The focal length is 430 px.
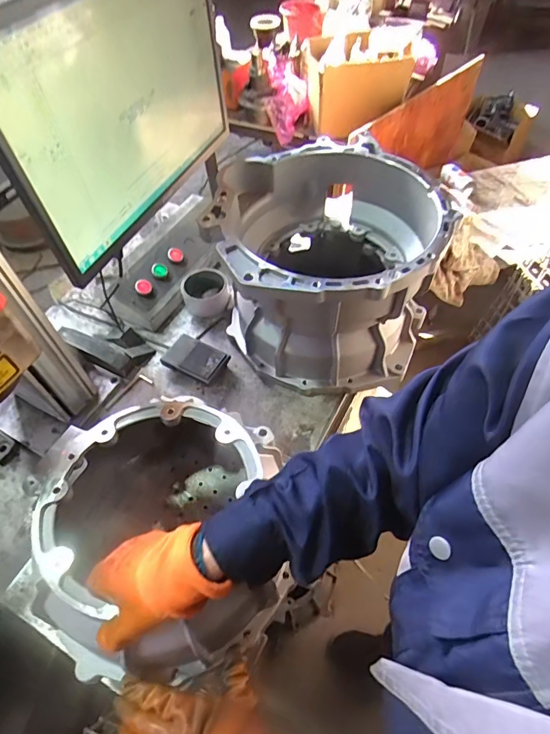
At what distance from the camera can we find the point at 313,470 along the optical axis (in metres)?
0.371

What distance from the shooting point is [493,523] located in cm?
23.1

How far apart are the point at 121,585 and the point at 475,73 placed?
2.513m

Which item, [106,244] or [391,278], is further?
[106,244]

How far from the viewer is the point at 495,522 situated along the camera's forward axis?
0.231 metres

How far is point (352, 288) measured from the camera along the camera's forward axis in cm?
51.1

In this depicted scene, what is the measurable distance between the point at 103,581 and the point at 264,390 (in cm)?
41.5

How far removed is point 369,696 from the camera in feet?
3.634

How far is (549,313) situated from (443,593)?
6.90 inches

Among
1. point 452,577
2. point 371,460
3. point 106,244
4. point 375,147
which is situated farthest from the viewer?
point 375,147

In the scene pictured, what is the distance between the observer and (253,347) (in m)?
0.733

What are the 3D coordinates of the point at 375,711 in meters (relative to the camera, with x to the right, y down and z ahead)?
(0.253, 0.864, 1.086)

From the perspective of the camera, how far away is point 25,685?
894 millimetres

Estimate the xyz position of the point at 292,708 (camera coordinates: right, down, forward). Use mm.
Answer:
(43, 868, 1102)

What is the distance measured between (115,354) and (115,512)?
0.265 metres

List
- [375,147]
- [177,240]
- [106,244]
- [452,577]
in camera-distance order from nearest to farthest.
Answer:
[452,577], [106,244], [375,147], [177,240]

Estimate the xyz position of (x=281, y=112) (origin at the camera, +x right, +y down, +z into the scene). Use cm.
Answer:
(2.8, -118.7, 202.3)

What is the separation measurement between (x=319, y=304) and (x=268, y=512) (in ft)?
0.872

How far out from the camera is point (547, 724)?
18.1cm

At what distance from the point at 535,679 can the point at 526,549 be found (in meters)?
0.055

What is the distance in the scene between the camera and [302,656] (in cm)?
116.5

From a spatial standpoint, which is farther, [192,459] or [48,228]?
[192,459]

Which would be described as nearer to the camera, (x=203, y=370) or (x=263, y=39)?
(x=203, y=370)
